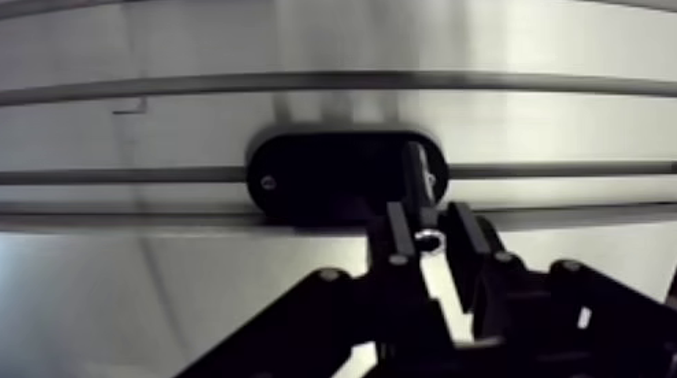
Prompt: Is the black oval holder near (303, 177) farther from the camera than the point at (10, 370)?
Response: No

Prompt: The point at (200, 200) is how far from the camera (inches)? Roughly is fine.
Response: Roughly 11 in from the viewpoint.

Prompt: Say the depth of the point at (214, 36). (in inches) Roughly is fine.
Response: 10 in, roughly.

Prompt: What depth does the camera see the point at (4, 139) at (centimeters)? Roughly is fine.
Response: Depth: 26 cm.

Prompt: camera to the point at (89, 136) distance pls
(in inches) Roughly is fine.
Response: About 10 in.

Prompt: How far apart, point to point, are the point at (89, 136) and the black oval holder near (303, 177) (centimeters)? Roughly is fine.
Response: approx 12 cm

